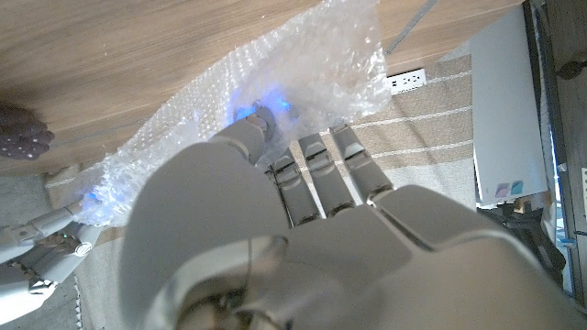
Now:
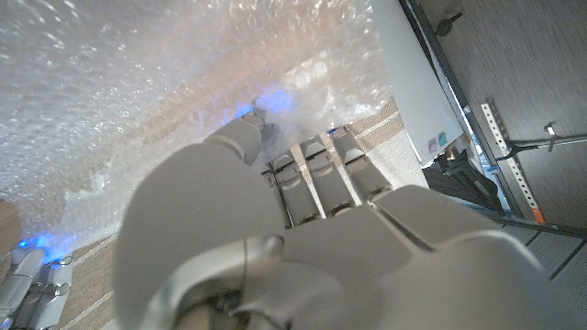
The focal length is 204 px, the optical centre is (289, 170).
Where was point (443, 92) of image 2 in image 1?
[540, 139]
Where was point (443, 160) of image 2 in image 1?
[508, 210]
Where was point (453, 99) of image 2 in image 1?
[549, 151]
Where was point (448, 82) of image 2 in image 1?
[551, 130]
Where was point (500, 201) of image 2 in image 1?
[563, 278]
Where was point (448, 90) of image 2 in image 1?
[548, 139]
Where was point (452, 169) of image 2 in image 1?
[516, 223]
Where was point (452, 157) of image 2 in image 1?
[521, 210]
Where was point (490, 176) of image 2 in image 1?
[561, 248]
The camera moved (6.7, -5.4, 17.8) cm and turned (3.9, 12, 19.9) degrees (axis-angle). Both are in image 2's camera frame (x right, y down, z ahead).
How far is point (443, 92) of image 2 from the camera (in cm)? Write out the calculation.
Match in image 1: (540, 139)
Lens distortion: small, but non-square pixels can throw off triangulation
Depth by eye ≈ 143.1 cm
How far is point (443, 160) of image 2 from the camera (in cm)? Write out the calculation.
Match in image 1: (508, 210)
Lens distortion: small
Without the rotation = (508, 210) rotated by (-3.9, -12, -19.9) degrees = (435, 158)
Parallax in x = 435 − 443 = -8 px, too small to triangulate
Depth by eye ≈ 150.9 cm
